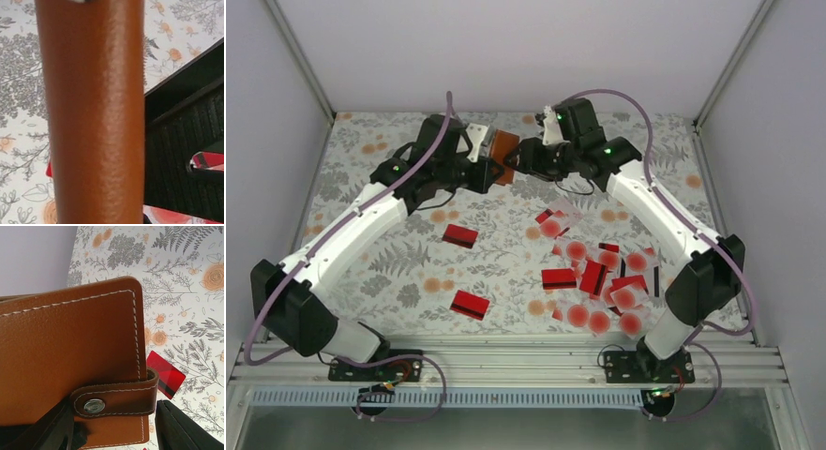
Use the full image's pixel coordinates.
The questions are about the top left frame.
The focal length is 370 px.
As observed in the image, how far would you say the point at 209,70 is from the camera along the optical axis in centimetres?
12.4

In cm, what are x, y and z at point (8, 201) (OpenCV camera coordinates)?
(-9.8, 8.4, 34.5)

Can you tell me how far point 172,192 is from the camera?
0.284 ft

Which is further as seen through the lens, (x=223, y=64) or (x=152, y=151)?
(x=223, y=64)

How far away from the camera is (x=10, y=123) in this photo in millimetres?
374

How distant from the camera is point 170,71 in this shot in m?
0.492

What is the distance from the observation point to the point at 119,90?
0.043 meters

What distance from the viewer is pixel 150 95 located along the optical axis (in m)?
0.128

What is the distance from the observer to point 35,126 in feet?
1.261

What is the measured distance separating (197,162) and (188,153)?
1.242 feet

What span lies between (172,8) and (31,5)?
21.1 centimetres

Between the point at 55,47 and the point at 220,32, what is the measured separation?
1.834 ft

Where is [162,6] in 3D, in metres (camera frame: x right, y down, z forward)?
(0.072, -0.153, 0.531)

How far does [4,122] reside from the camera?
0.372 meters

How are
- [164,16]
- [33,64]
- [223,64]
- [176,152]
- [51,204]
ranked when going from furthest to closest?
[164,16] > [33,64] > [51,204] > [223,64] > [176,152]

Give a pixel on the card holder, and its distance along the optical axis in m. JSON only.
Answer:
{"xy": [98, 109], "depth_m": 0.043}

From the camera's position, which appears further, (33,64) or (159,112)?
(33,64)

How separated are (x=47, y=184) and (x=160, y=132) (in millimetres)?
301
